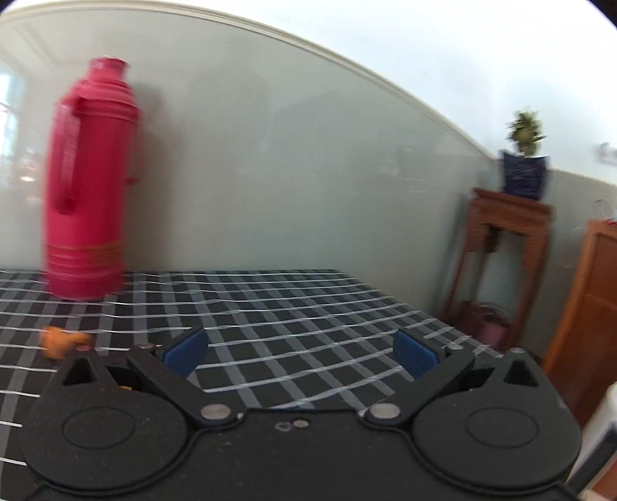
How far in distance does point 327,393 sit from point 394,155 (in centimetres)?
69.2

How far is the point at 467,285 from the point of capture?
1113 mm

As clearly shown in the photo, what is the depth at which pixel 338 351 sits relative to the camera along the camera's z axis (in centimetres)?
34.2

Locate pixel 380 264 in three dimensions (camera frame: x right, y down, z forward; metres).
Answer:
(0.234, 0.011, 0.825)

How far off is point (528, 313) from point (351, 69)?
3.571 feet

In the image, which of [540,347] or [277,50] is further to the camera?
[540,347]

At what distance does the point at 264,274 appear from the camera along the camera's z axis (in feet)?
1.949

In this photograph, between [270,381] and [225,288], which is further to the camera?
[225,288]

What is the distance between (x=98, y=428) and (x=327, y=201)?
0.663 meters

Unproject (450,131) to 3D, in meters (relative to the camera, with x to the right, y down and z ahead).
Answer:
(0.543, -0.473, 0.863)

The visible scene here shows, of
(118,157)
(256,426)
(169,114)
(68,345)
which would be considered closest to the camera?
(256,426)

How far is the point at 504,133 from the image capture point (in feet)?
3.693

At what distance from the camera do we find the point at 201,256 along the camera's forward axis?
548mm

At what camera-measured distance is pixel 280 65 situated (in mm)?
516

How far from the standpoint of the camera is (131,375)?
72mm

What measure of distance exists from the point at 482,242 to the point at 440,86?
582mm

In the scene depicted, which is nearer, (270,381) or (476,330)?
(270,381)

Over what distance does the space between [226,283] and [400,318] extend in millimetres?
313

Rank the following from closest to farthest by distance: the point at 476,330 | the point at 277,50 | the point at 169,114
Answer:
1. the point at 169,114
2. the point at 277,50
3. the point at 476,330

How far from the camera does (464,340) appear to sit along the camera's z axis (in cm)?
39.9

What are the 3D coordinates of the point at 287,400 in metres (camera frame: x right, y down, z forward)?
(-0.013, 0.127, 0.240)

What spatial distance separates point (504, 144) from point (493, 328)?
1.010m

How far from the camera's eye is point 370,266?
0.803 meters
